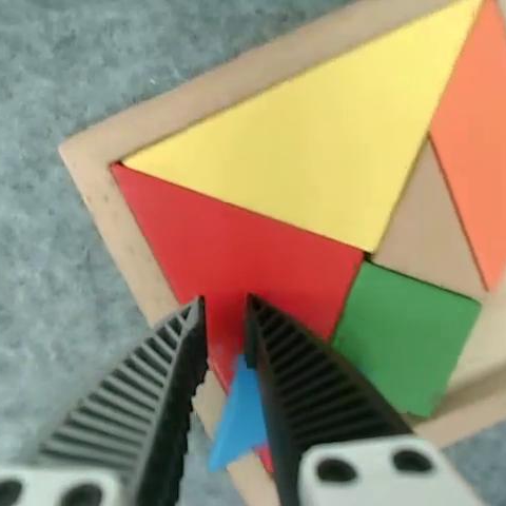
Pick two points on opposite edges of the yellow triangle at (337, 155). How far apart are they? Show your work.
True size: about 4.5 cm
Endpoints: (299, 75), (379, 244)
Size in the image = sqrt((379 - 299)^2 + (244 - 75)^2) = 187 px
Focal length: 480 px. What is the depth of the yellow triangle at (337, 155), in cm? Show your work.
Depth = focal length * true size / size in the image = 480 * 4.5 / 187 = 11.6 cm
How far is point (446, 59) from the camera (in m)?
0.111
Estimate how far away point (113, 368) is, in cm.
9.6
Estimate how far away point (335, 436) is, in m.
0.082
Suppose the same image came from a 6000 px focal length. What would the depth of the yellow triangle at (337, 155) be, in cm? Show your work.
Depth = focal length * true size / size in the image = 6000 * 4.5 / 187 = 144.4 cm
